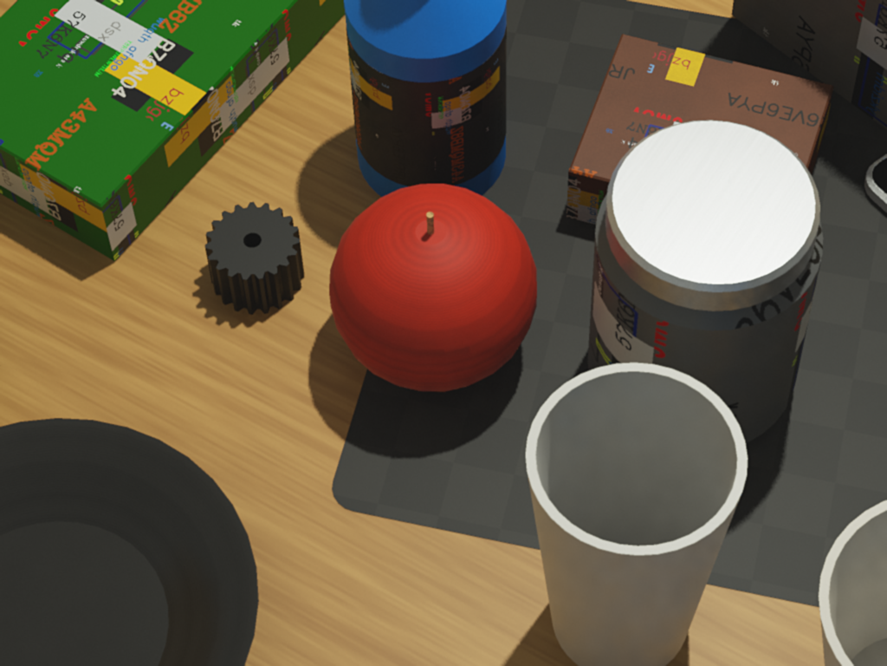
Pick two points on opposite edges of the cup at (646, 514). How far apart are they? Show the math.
True size: about 6.0 cm
Endpoints: (534, 514), (733, 514)
Apparent size = 733 - 534 = 199 px
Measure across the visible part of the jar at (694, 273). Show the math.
True size: about 7.5 cm
Endpoints: (594, 252), (813, 298)
Apparent size = sqrt((813 - 594)^2 + (298 - 252)^2) = 224 px
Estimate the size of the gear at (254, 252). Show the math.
True size: about 4.1 cm
Endpoints: (246, 207), (265, 313)
Apparent size = sqrt((265 - 246)^2 + (313 - 207)^2) = 108 px
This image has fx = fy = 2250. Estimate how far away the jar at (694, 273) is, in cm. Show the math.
Depth = focal length * true size / apparent size = 2250 * 7.5 / 224 = 75.3 cm
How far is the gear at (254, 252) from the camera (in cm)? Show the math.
Depth = focal length * true size / apparent size = 2250 * 4.1 / 108 = 85.4 cm
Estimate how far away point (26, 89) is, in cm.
86.9
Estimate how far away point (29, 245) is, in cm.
87.3
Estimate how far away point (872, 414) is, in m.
0.823
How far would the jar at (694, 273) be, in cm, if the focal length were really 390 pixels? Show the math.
Depth = focal length * true size / apparent size = 390 * 7.5 / 224 = 13.1 cm
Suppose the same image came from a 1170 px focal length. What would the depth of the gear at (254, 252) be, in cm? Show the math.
Depth = focal length * true size / apparent size = 1170 * 4.1 / 108 = 44.4 cm
